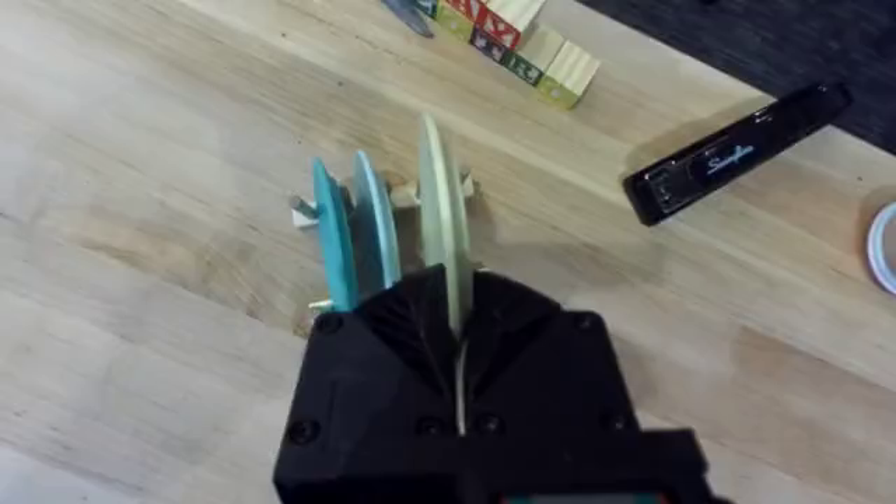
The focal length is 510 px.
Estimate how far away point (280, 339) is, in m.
0.355
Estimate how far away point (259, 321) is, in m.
0.354
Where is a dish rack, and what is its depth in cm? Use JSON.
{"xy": [305, 210], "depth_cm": 32.0}
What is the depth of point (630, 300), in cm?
38.6
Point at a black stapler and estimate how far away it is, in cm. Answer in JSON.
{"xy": [735, 156], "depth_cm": 33.6}
